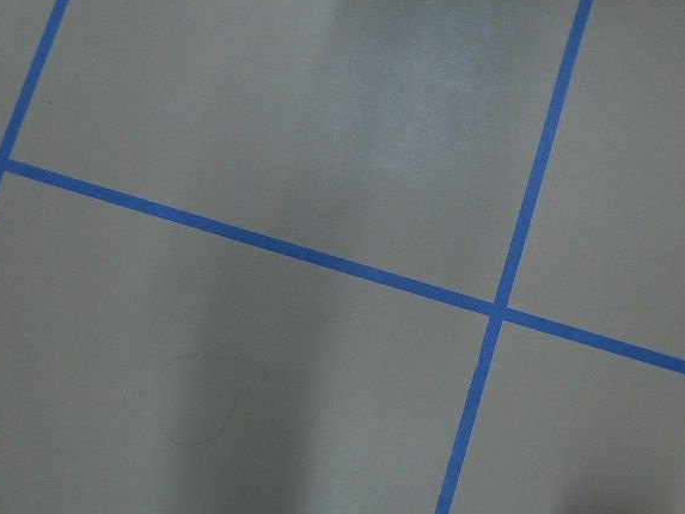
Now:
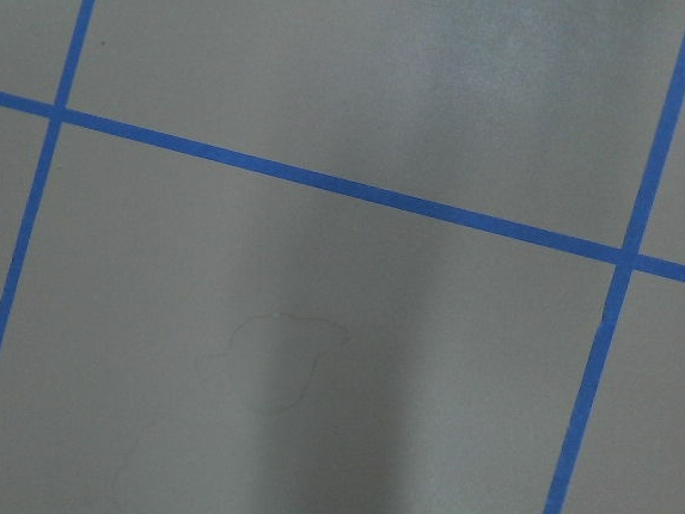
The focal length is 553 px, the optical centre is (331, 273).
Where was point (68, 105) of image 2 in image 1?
[11, 156]
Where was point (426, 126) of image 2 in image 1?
[338, 194]
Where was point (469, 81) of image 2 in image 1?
[374, 160]
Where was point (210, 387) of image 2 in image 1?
[136, 422]
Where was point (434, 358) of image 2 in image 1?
[340, 394]
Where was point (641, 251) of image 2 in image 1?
[509, 305]
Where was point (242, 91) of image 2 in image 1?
[178, 154]
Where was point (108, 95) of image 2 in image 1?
[51, 149]
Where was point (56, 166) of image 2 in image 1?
out of view
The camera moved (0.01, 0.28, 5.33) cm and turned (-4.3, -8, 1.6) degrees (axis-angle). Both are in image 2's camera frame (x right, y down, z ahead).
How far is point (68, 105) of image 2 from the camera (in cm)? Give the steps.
Match in image 1: (11, 156)
Lens distortion: small
Corrected for the turn = (11, 156) rotated by (4.3, 8, -1.6) degrees = (99, 129)
Parallax in x = 99 - 68 = 31 px
Pixels from centre = 99 - 331 = -232 px
Depth = (focal length * move right - pixels from centre * move ahead) / parallax = (553 * 0.01 - (-232) * 5.33) / 31 = (5.53 - (-1236.56)) / 31 = 1242.09 / 31 = 40.1 cm
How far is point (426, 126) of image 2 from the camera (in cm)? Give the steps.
Match in image 1: (338, 194)
Lens distortion: small
Corrected for the turn = (338, 194) rotated by (4.3, 8, -1.6) degrees = (414, 149)
Parallax in y = 149 - 126 = 23 px
Pixels from centre = 149 - 273 = -124 px
Depth = (focal length * move down - pixels from centre * move ahead) / parallax = (553 * 0.28 - (-124) * 5.33) / 23 = (154.84 - (-660.92)) / 23 = 815.76 / 23 = 35.5 cm
